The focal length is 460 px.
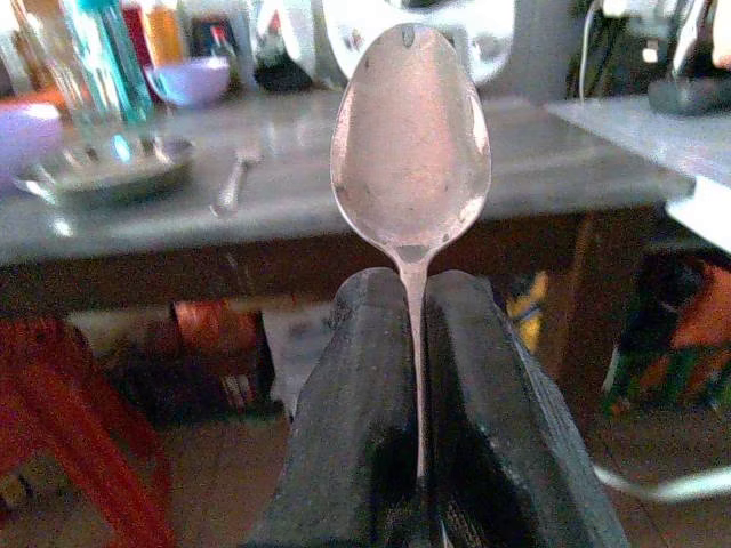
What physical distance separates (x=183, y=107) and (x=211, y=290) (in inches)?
19.19

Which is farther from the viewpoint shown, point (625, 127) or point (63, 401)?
point (63, 401)

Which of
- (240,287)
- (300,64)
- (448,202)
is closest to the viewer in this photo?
(448,202)

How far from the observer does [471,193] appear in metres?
0.118

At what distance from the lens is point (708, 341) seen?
2.738ft

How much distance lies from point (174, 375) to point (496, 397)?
3.514ft

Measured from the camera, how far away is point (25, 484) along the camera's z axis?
92.1 cm

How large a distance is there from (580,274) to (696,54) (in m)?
0.398

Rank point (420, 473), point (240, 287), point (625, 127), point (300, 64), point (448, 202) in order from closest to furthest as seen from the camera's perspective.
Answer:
point (420, 473), point (448, 202), point (240, 287), point (625, 127), point (300, 64)

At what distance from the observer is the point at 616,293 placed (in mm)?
418

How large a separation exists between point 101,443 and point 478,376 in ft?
2.474

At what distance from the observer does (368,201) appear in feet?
0.390

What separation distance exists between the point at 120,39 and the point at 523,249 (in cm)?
60.8

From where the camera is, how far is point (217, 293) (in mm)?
393

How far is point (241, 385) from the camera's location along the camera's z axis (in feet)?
3.409

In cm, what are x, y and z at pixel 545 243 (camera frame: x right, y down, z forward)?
(14.8, -1.9, 38.3)

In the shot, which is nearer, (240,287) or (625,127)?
(240,287)

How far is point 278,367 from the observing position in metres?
0.848

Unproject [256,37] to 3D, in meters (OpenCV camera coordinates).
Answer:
(-0.196, -0.411, 0.833)

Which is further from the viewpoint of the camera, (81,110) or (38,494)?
(38,494)

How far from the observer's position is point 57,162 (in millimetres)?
425

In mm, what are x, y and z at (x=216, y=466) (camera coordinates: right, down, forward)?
(-311, 418, 966)

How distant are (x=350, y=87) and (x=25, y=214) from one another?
376 mm
